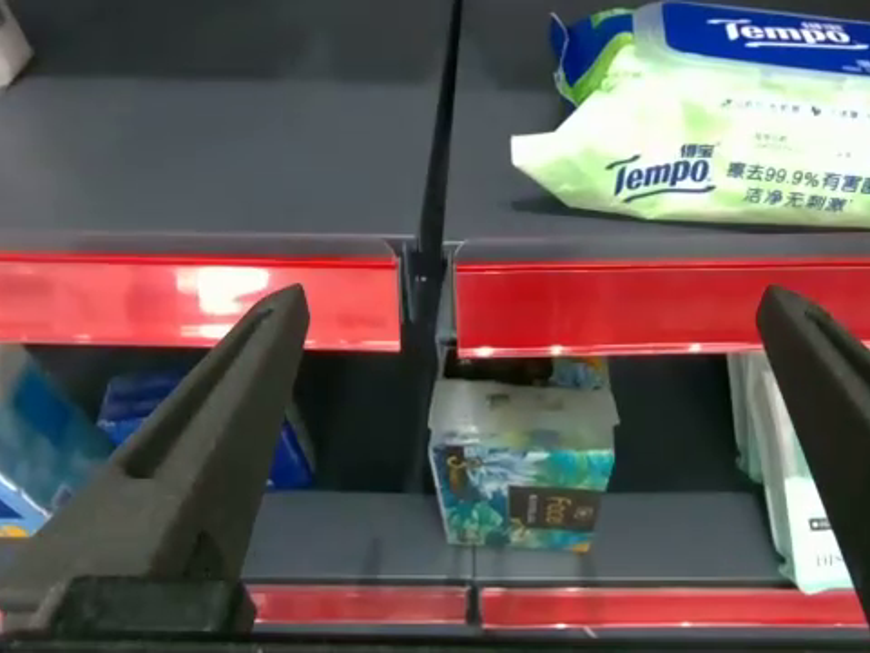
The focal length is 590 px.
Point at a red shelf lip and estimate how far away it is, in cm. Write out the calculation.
Pixel: (48, 298)
Endpoints: (153, 256), (153, 345)
Size in pixels = 345 - 256 = 89 px
True size ≈ 3.9 cm
Distance from the camera = focal length * true size / size in pixels = 590 * 3.9 / 89 = 25.9 cm
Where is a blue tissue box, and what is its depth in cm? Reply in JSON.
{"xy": [136, 392], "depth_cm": 50.8}
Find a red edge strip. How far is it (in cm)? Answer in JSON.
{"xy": [577, 606], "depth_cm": 56.1}
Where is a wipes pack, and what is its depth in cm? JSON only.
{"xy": [762, 116], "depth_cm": 20.8}
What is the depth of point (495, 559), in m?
0.569
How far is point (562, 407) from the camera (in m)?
0.432
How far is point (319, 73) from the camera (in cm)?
33.1
